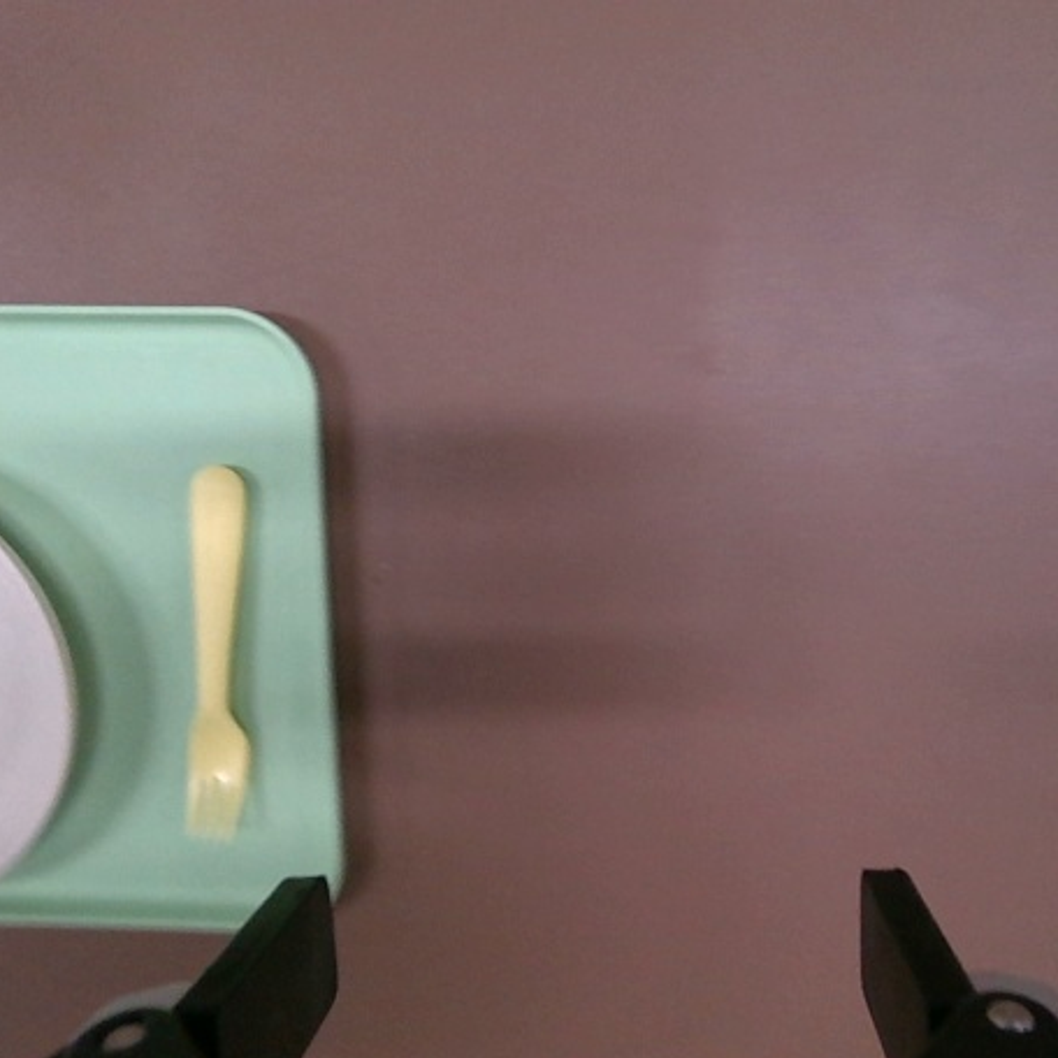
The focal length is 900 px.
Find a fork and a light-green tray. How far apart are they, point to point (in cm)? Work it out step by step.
Fork: pixel (216, 499), depth: about 36.1 cm
Light-green tray: pixel (66, 423), depth: about 36.1 cm
Difference across the image: about 6.9 cm
Depth difference = 36.1 - 36.1 = 0.0 cm
Total distance = sqrt(difference across the image^2 + depth difference^2) = sqrt(6.9^2 + 0.0^2) = 6.9 cm
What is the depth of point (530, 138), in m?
0.337
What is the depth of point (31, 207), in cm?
34.9
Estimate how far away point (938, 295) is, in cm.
34.2
